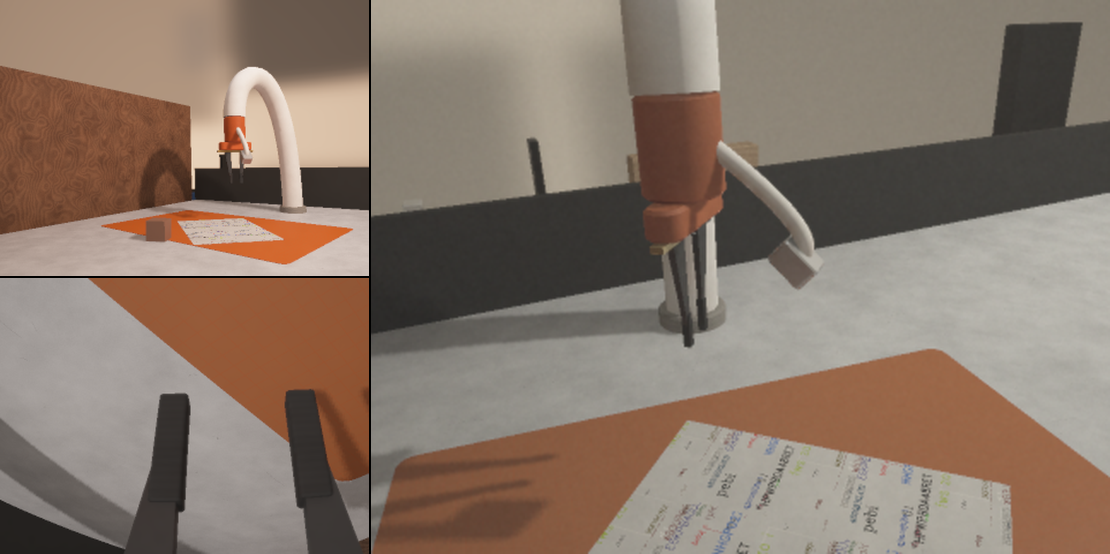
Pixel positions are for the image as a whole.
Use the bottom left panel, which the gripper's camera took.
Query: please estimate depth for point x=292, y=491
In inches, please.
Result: 14.9 inches.
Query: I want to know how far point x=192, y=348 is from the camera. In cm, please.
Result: 23.9 centimeters.
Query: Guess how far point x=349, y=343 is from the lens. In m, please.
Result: 0.227 meters.
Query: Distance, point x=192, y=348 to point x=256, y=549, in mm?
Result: 362 millimeters.
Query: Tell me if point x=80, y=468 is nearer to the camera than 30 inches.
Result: Yes.
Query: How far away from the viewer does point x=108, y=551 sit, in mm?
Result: 512 millimeters.
